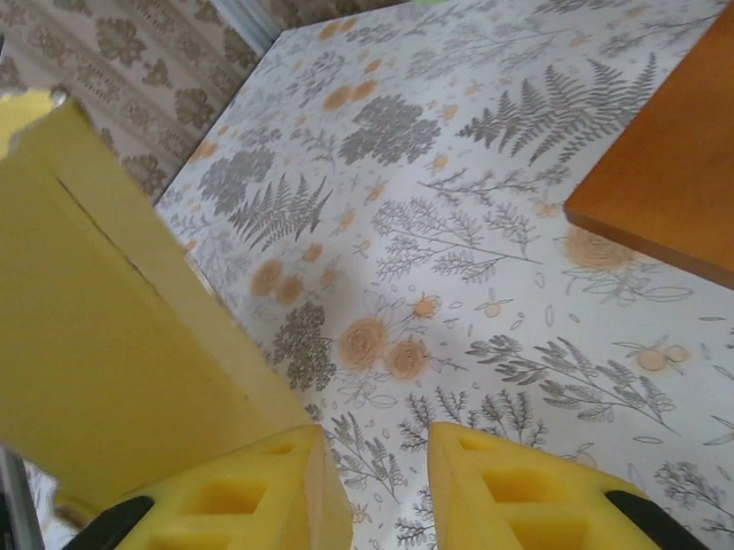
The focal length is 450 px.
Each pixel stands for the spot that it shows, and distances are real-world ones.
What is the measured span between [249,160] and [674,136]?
466 millimetres

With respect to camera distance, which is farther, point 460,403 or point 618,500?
point 460,403

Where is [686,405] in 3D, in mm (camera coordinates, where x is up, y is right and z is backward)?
(-60, 144, -202)

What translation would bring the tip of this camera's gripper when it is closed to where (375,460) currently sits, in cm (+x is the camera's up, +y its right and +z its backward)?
(-7.8, 0.2, -18.1)

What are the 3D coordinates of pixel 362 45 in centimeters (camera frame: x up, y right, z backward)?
(28.7, -0.9, -55.6)

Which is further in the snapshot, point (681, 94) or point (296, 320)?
point (296, 320)

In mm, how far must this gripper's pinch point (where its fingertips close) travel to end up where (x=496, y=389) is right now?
179

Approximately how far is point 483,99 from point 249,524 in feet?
1.275

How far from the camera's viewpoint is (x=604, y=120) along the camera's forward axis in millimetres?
302

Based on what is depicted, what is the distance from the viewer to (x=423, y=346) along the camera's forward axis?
0.296 meters

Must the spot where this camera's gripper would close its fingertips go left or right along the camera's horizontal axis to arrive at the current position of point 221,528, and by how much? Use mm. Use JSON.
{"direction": "left", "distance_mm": 21}

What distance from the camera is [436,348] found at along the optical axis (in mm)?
289

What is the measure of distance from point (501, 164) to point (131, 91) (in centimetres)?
62.1

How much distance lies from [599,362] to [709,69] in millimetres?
184

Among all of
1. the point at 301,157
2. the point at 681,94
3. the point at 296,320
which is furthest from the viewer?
the point at 301,157

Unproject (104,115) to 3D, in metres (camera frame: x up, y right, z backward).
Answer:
(0.242, -0.403, -0.672)

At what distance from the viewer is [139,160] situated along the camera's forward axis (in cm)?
71.8

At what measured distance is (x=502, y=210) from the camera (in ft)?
1.028

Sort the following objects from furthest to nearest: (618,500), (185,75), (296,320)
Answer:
(185,75)
(296,320)
(618,500)

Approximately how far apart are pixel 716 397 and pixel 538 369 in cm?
7.9

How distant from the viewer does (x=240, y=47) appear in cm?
78.2

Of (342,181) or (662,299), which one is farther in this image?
(342,181)

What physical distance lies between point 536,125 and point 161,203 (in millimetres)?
556

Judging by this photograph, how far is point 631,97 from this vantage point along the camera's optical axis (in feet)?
0.981

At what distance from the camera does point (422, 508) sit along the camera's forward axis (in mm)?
245

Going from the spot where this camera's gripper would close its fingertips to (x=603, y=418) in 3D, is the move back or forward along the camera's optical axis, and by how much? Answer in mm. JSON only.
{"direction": "forward", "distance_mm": 124}

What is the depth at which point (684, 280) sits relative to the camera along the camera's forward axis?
8.95 inches
